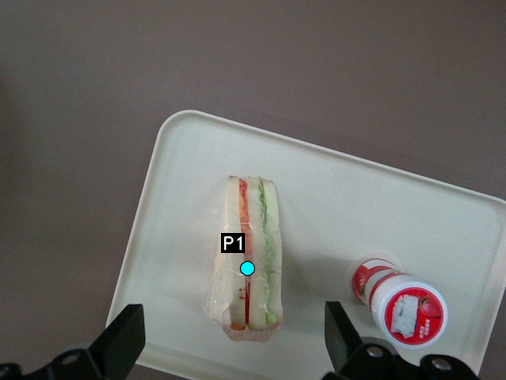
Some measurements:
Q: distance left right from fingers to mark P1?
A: 0.6 centimeters right.
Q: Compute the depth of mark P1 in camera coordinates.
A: 23.3 centimeters.
